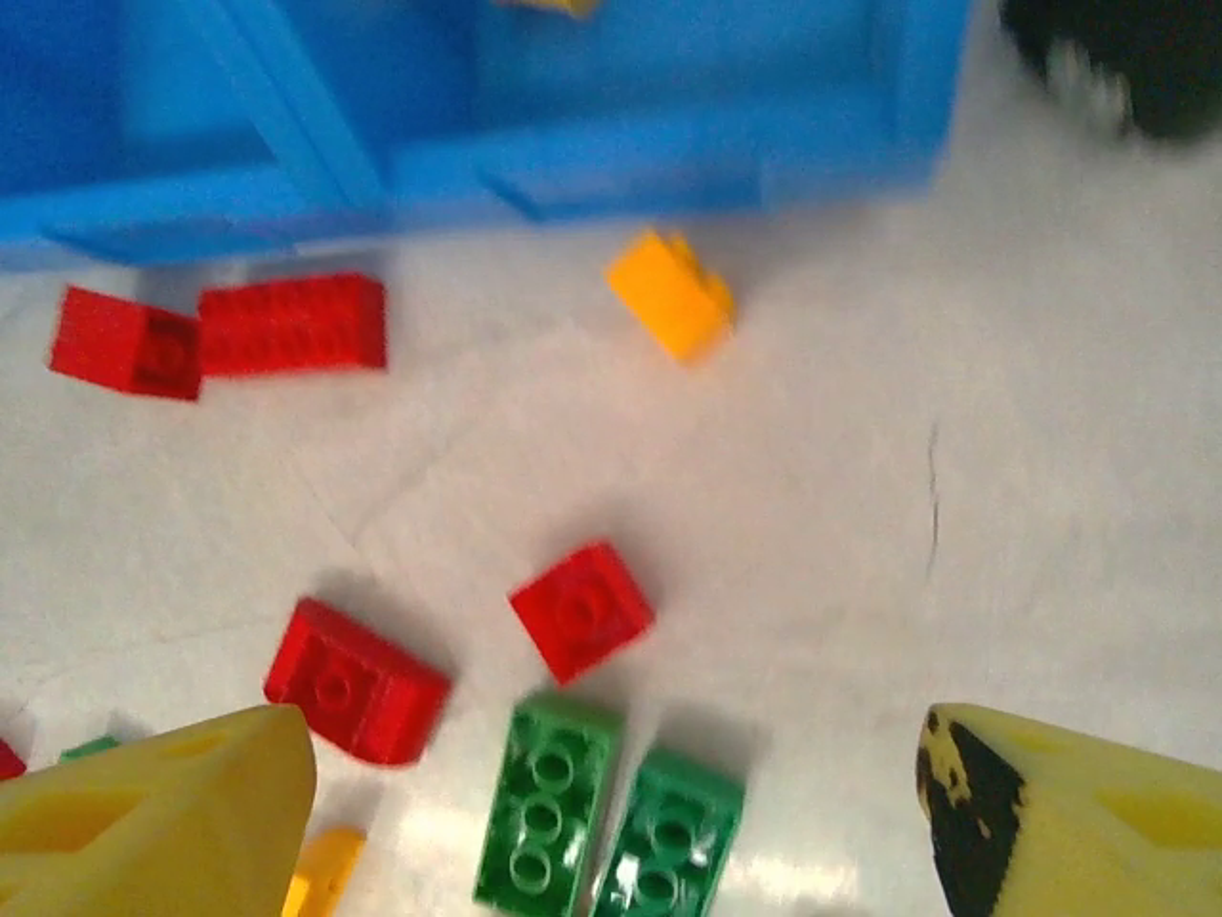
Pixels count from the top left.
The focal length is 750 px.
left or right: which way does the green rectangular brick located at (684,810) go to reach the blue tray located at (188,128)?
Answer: left
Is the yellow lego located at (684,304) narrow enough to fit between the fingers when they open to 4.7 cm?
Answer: yes
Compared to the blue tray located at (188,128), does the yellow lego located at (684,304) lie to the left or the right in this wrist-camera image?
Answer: right
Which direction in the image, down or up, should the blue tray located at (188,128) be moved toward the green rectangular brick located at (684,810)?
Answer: down
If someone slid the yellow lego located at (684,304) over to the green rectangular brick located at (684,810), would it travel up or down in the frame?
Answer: down
